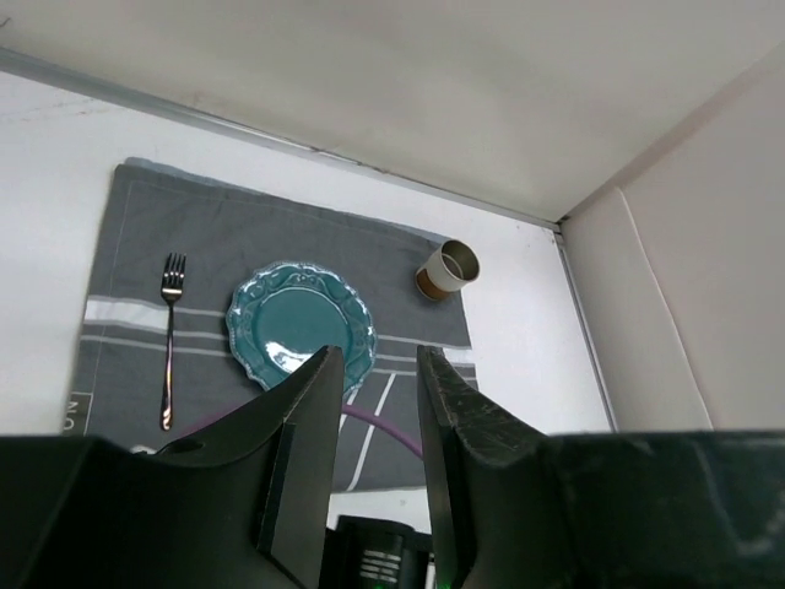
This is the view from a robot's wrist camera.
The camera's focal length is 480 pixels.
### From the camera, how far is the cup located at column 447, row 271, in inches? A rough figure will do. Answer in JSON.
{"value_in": 29}

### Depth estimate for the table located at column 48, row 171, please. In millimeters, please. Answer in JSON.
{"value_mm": 564}

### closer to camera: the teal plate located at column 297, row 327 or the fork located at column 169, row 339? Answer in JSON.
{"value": "fork"}

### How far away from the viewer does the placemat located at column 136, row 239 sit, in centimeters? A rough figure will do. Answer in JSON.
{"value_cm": 58}

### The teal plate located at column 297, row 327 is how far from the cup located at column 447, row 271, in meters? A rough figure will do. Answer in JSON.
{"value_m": 0.25}

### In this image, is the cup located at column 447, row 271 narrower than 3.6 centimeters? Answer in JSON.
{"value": false}

